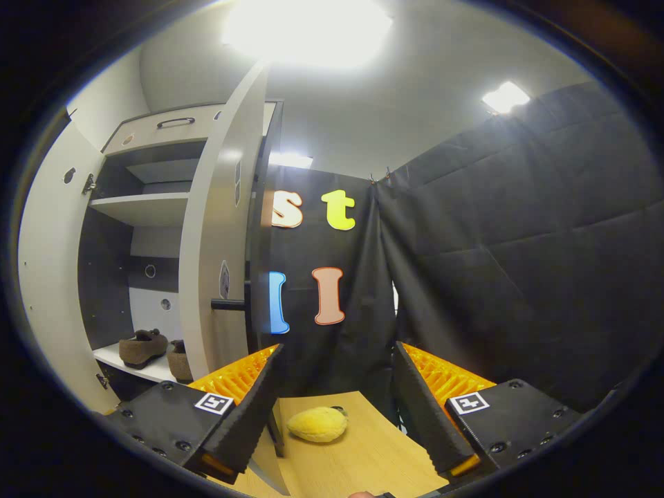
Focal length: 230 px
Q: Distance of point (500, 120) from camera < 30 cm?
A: No
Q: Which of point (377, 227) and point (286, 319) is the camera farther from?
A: Point (377, 227)
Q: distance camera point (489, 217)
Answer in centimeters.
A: 62.1 cm
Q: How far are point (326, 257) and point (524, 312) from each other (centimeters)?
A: 90.7 cm
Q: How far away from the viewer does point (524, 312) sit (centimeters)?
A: 44.9 cm
